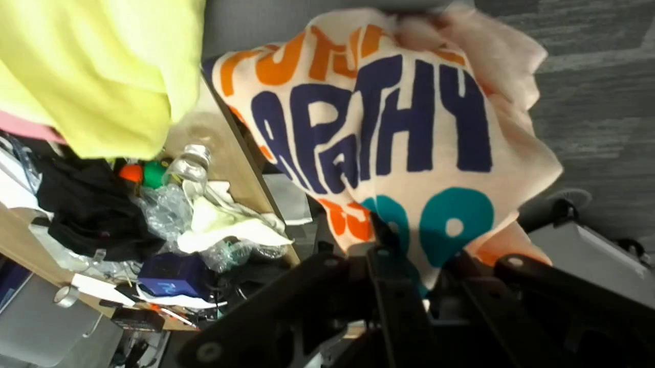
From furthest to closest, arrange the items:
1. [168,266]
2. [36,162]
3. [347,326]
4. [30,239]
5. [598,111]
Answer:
[598,111], [30,239], [168,266], [36,162], [347,326]

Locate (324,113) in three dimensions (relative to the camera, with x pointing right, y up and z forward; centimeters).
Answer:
(-0.2, 3.0, 15.3)

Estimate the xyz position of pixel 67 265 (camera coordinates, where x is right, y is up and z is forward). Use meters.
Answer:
(-0.878, -0.265, 1.263)

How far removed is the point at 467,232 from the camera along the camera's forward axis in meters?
0.128

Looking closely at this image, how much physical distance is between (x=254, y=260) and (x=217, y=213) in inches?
10.48

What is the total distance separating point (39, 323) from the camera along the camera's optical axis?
1679 mm

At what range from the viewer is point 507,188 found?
128 mm

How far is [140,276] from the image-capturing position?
1.222 metres

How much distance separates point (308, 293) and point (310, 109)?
79 mm

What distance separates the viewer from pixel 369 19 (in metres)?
0.178

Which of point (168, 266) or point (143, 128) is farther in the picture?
point (168, 266)

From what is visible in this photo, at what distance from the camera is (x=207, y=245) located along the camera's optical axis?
110.2cm

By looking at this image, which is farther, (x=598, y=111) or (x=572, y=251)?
(x=572, y=251)

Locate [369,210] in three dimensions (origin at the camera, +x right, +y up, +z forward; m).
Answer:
(0.016, -0.010, 0.151)

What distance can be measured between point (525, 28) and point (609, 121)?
2.010 feet

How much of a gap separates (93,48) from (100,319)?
213.1 cm

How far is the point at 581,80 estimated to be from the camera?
141.2 centimetres

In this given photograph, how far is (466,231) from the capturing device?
129 mm

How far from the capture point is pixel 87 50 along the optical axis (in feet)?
0.839

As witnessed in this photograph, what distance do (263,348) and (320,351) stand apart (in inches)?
1.29

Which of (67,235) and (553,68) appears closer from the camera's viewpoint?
(67,235)

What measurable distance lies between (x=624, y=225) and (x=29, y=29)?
2565mm

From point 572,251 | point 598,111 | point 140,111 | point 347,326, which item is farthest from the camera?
point 572,251
